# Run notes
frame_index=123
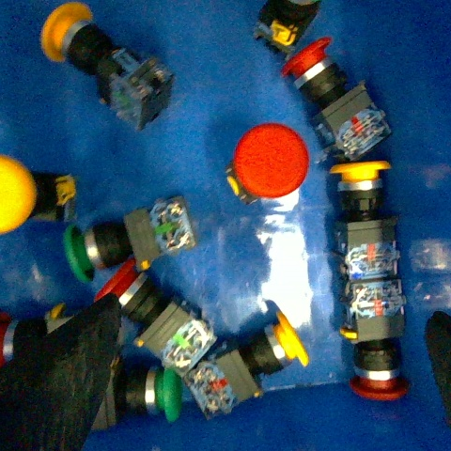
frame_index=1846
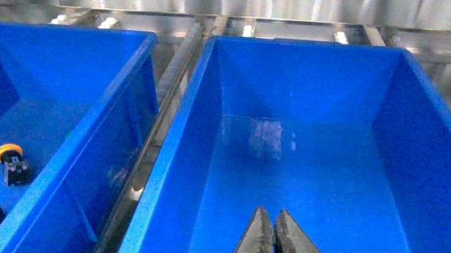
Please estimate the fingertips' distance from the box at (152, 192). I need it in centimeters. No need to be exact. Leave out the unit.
25
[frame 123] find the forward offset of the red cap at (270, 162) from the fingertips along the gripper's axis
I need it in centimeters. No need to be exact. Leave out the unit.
10
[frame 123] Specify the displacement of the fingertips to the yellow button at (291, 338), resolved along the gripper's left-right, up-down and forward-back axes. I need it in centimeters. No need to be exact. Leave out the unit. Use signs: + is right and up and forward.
(2, -10, 9)
